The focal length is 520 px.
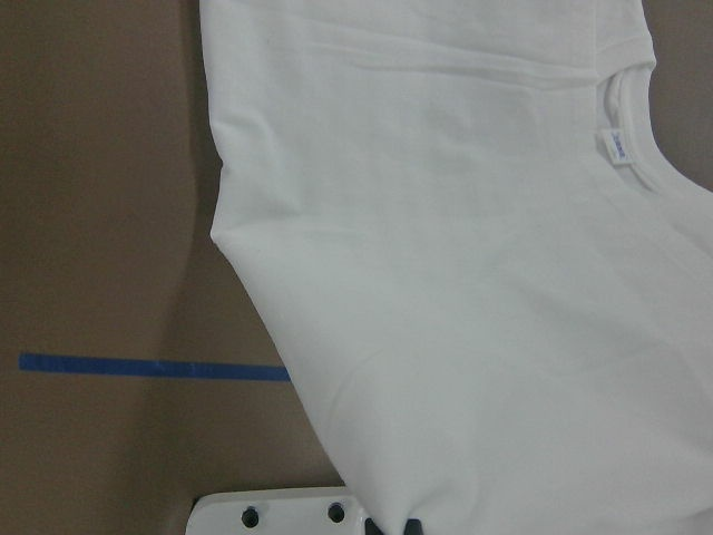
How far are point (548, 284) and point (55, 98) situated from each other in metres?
0.33

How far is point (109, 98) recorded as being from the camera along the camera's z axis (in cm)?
30.3

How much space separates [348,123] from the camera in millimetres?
341

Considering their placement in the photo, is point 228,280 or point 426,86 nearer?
point 228,280

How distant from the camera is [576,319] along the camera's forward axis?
0.36 m

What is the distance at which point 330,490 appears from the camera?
33.8 centimetres

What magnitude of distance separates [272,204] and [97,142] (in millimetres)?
107

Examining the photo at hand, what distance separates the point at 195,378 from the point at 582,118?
1.128ft

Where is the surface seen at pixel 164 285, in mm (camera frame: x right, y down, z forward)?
(-120, 10, 323)

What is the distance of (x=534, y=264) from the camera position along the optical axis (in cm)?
36.9

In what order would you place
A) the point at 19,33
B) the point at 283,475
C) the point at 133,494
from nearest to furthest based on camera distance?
the point at 19,33
the point at 133,494
the point at 283,475

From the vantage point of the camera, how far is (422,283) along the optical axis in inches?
13.59

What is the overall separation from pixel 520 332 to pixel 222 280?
20.4cm

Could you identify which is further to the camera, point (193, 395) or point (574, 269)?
point (574, 269)

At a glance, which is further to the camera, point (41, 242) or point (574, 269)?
point (574, 269)

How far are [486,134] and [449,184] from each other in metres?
0.05

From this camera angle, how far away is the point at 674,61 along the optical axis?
1.462ft

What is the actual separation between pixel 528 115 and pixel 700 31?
0.21m

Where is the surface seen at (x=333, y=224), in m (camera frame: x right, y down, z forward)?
(-0.015, -0.030, 0.338)

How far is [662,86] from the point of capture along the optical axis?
44.2 centimetres

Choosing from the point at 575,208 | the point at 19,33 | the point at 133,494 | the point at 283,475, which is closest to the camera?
the point at 19,33

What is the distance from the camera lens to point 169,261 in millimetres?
322

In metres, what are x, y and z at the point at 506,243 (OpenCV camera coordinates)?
(0.106, -0.019, 0.370)
